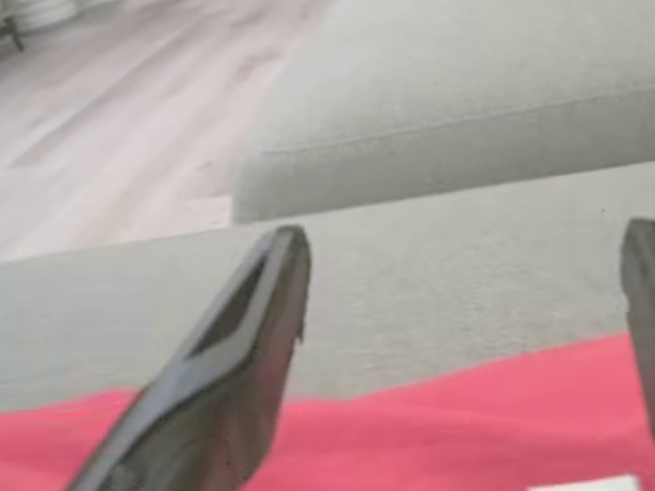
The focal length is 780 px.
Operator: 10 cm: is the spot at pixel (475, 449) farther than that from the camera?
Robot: Yes
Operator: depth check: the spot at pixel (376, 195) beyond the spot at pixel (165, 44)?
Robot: No
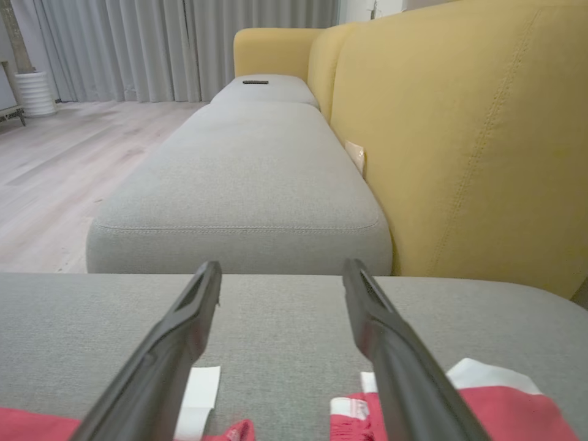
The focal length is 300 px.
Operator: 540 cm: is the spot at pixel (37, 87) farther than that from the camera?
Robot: No
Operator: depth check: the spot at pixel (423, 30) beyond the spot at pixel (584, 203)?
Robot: Yes
